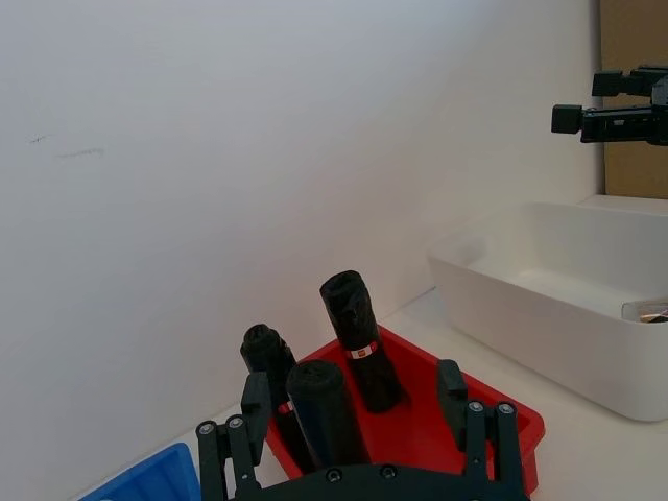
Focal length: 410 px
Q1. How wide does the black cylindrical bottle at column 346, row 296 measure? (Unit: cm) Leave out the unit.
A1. 3.9

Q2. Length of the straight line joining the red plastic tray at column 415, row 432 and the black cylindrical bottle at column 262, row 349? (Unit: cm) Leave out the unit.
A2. 18.7

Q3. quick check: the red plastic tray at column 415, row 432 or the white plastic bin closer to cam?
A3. red plastic tray

